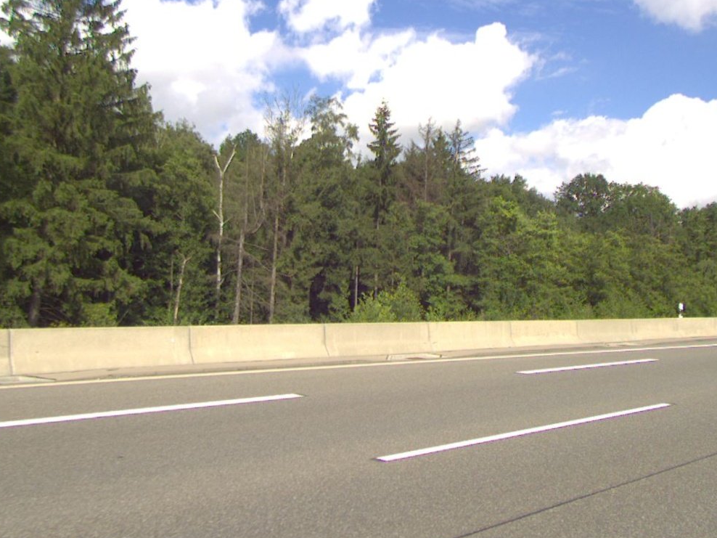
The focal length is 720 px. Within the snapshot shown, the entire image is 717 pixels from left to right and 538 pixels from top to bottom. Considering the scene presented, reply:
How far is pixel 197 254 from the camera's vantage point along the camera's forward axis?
4593 cm

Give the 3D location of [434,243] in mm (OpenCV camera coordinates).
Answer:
(6900, -2190, 66137)

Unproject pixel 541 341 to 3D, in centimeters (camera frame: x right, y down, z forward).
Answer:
(555, 214, 2210)

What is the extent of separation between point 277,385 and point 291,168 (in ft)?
118

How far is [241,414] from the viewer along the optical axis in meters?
8.84

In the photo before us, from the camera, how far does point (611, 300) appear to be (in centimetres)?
6813

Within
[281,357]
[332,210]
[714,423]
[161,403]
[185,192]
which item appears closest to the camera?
[714,423]

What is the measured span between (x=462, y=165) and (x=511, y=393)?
180 feet

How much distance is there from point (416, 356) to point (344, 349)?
2132mm

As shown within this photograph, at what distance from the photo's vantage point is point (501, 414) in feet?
30.7

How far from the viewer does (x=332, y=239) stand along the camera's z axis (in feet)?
178

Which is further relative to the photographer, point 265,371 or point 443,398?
point 265,371

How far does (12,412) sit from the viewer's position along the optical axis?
8716mm

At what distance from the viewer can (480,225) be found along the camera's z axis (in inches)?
2596

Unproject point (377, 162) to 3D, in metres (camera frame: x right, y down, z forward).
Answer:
(1.83, -10.07, 71.24)

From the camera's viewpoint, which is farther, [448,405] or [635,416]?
[448,405]

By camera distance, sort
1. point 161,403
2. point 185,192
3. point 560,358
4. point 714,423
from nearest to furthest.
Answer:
point 714,423 → point 161,403 → point 560,358 → point 185,192

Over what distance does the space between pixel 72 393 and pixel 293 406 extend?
3452 millimetres

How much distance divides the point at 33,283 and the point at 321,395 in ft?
109

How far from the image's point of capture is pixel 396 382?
1264 cm

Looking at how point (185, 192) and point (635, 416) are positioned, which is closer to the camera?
point (635, 416)

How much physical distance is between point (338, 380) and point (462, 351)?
23.0 feet

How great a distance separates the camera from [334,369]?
14.7 meters
